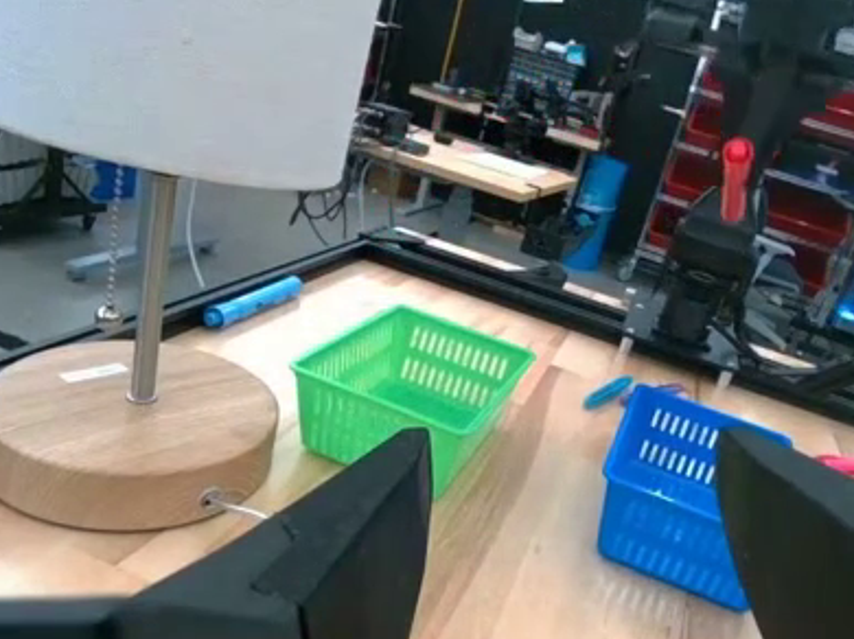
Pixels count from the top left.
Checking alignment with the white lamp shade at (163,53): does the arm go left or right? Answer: left
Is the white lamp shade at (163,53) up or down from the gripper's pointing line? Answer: up
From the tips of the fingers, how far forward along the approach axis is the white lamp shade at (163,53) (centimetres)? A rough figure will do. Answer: 18 cm
